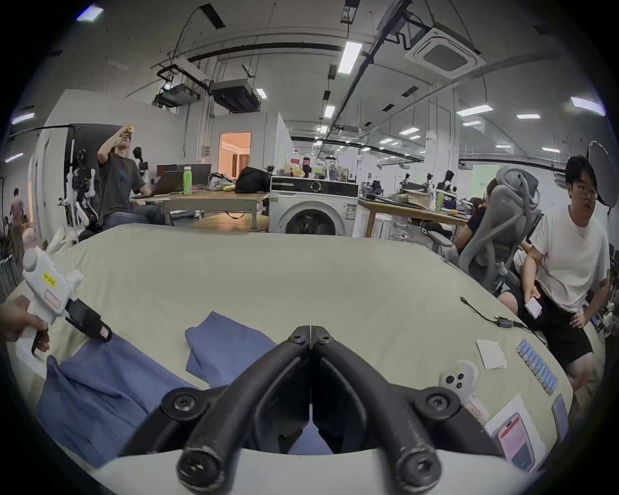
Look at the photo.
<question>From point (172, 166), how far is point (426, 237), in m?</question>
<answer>6.653 metres</answer>
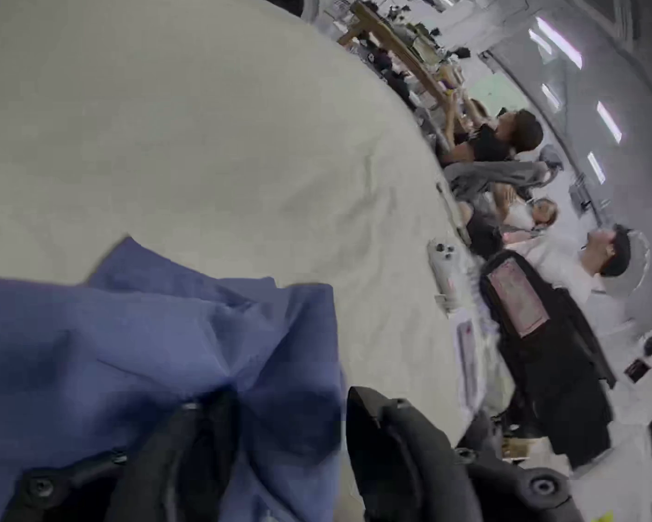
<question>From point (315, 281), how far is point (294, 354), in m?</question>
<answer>0.089 metres</answer>
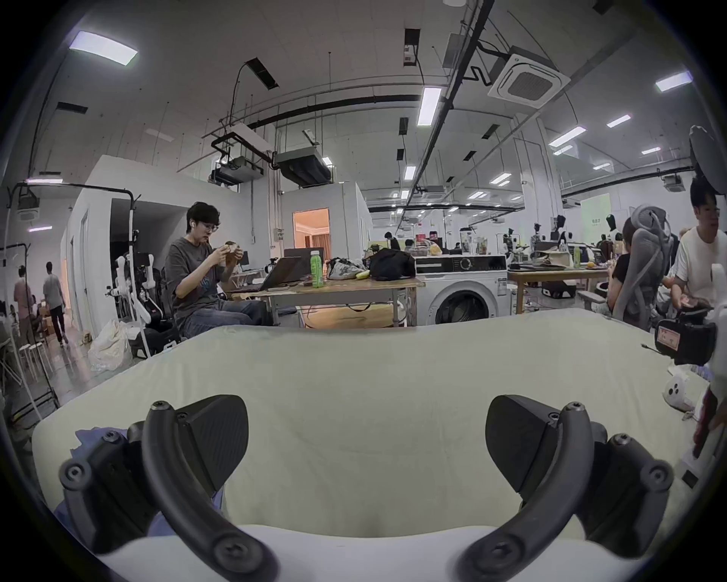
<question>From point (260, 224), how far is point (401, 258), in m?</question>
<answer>5.469 metres</answer>
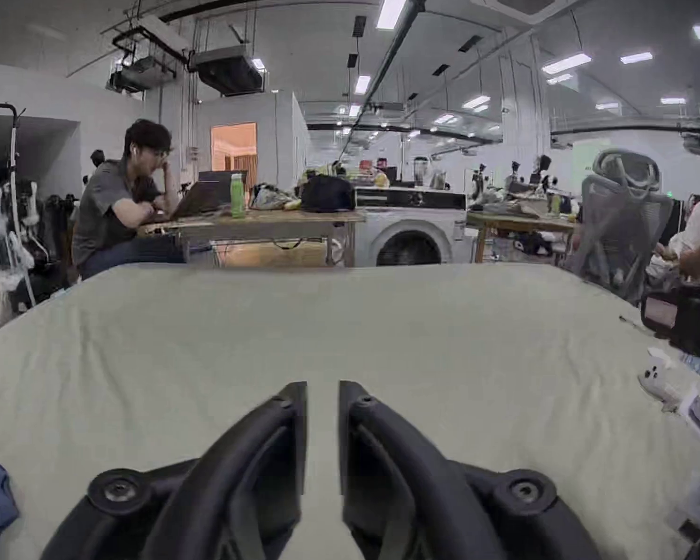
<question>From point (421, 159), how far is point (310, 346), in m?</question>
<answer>1.258 metres</answer>
